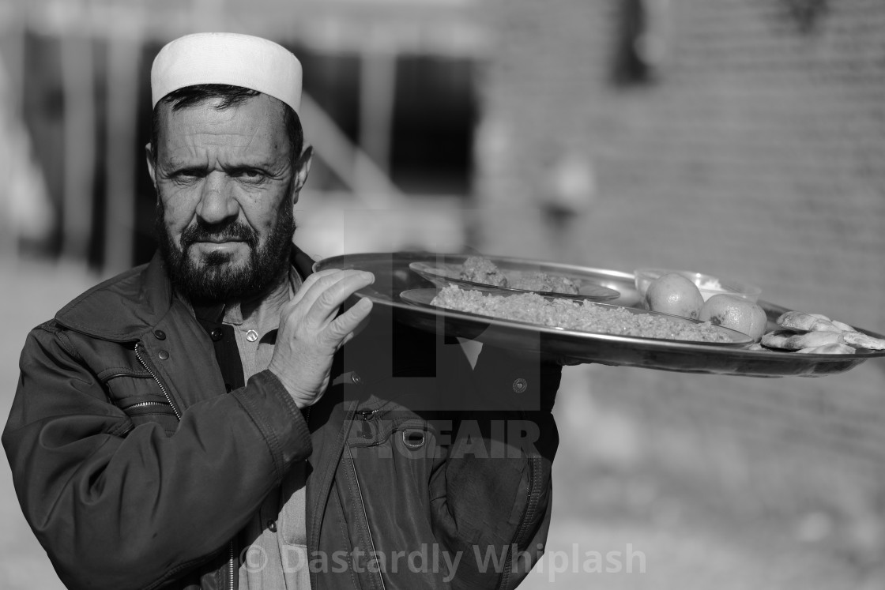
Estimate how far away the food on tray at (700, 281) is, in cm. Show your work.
Opposite edges: (634, 280), (759, 288)
True size ≈ 13.1 cm
Size in the image = √((759 − 634)² + (288 − 280)²) = 125 px
Focal length ≈ 4890 px
Depth = focal length × true size ÷ size in the image = 4890 × 13.1 ÷ 125 = 512.5 cm
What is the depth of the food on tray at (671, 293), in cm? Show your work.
Opposite edges: (645, 298), (703, 298)
True size ≈ 5.9 cm
Size in the image = 703 − 645 = 58 px
Depth = focal length × true size ÷ size in the image = 4890 × 5.9 ÷ 58 = 497.4 cm
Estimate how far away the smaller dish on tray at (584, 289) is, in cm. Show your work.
Opposite edges: (409, 266), (619, 293)
True size ≈ 21.9 cm
Size in the image = √((619 − 409)² + (293 − 266)²) = 212 px
Depth = focal length × true size ÷ size in the image = 4890 × 21.9 ÷ 212 = 505.1 cm
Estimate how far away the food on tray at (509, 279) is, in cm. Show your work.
Opposite edges: (461, 265), (578, 294)
True size ≈ 12.5 cm
Size in the image = √((578 − 461)² + (294 − 265)²) = 121 px
Depth = focal length × true size ÷ size in the image = 4890 × 12.5 ÷ 121 = 505.2 cm
